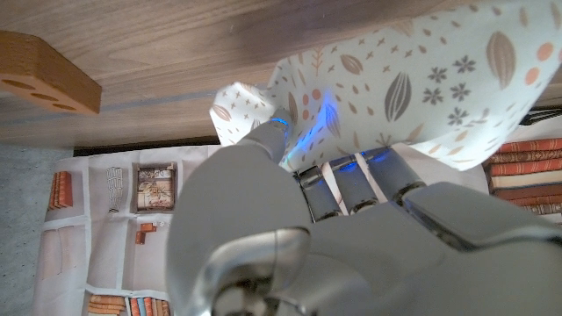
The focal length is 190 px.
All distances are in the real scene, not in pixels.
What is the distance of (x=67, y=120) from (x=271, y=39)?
50.2 centimetres

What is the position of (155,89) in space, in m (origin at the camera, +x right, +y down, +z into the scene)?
(-0.187, -0.106, 0.288)

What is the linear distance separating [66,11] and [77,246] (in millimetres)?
748

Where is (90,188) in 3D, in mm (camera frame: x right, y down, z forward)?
(-636, 63, 644)

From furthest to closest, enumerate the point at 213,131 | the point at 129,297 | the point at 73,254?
1. the point at 73,254
2. the point at 129,297
3. the point at 213,131

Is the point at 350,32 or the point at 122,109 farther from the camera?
the point at 122,109

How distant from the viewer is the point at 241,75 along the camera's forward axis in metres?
0.252

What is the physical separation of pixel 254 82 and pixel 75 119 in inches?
16.58

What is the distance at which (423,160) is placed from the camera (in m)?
0.400

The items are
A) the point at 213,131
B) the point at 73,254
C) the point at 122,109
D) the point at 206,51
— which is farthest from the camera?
the point at 73,254

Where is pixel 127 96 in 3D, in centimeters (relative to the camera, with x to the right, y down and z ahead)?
(-24.4, -10.4, 30.8)

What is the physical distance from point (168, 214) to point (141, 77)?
420 mm

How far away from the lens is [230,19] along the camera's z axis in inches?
6.64

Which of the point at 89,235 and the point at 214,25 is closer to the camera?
the point at 214,25

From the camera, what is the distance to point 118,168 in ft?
2.035

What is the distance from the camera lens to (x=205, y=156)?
0.529 m

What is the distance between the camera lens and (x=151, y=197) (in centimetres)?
58.0

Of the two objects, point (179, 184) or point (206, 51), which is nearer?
point (206, 51)

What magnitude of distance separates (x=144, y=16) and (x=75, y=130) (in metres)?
0.512

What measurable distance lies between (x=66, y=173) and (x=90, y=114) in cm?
55.0

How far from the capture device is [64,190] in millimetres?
607

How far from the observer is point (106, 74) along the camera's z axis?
249 mm

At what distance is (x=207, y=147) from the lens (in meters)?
0.526
